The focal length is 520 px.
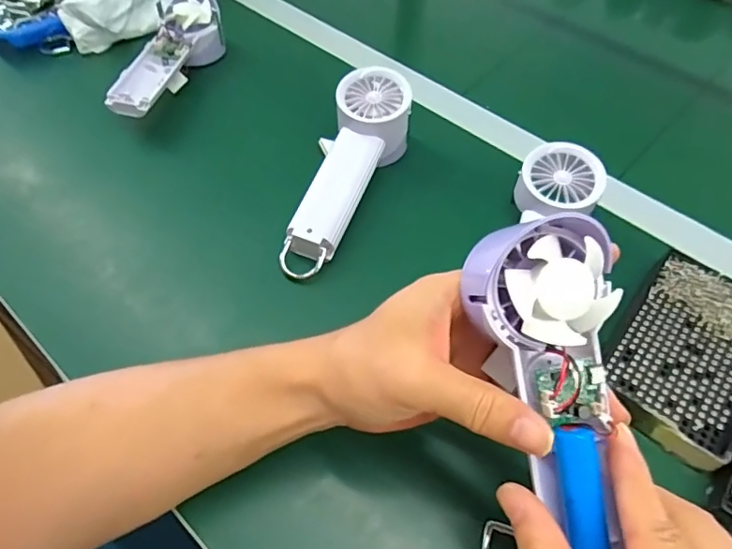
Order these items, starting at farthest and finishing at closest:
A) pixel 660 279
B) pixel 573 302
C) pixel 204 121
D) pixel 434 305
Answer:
pixel 204 121 → pixel 660 279 → pixel 434 305 → pixel 573 302

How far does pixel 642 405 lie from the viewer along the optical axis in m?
0.33

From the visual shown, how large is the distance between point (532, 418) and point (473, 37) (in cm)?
94.6

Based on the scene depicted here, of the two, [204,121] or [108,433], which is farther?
[204,121]

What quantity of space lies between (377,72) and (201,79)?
23.1cm

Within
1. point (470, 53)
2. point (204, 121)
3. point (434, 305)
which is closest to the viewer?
point (434, 305)

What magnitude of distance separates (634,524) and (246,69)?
22.64 inches

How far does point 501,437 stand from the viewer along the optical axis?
0.23m

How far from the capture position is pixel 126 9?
0.57 meters

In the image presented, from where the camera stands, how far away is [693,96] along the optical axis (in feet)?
1.77

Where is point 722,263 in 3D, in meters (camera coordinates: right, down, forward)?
(0.290, -0.009, 0.424)

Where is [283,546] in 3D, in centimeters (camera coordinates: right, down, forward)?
(-4.8, 15.8, 30.2)

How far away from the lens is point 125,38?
0.58 meters

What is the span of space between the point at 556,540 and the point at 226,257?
567 mm

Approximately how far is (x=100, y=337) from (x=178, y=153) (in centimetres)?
24.4

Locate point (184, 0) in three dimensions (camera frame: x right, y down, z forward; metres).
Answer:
(-0.191, -0.288, 0.546)

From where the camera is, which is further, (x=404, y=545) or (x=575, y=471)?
(x=404, y=545)

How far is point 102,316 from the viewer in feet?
2.06

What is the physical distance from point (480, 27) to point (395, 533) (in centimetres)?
94.2

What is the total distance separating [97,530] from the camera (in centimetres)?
28.2

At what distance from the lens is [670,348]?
360 mm

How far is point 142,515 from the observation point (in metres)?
0.29

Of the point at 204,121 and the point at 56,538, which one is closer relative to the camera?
the point at 56,538
